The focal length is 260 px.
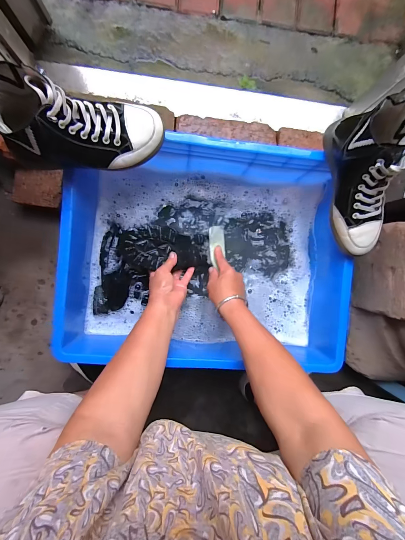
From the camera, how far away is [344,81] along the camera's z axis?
66.9 cm

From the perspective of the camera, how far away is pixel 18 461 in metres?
0.264

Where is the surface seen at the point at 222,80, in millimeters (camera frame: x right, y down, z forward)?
(50, -471, 637)

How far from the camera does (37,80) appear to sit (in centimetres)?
29.6

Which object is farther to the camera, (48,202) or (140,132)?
(48,202)

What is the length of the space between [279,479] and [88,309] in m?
0.450

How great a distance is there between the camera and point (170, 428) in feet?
0.995

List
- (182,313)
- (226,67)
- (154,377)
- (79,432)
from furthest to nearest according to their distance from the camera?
(226,67)
(182,313)
(154,377)
(79,432)

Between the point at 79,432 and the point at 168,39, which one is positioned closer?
the point at 79,432

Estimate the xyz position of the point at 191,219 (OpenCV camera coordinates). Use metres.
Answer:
(-0.025, -0.113, 0.574)

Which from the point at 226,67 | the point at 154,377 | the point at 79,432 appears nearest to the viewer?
the point at 79,432

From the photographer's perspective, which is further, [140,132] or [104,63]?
[104,63]

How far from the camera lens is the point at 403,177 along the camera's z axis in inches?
20.56

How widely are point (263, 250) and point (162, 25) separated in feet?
1.953

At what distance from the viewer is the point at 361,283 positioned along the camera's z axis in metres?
0.634

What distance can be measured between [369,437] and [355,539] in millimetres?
215

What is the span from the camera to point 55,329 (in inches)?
16.96

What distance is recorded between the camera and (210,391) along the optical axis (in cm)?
73.0

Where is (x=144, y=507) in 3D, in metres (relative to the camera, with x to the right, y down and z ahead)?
(-0.047, 0.191, 0.207)

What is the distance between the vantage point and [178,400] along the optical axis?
0.713 metres

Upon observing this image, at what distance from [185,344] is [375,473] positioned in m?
0.387

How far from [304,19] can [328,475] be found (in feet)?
3.042

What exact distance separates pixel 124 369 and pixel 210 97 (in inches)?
24.94
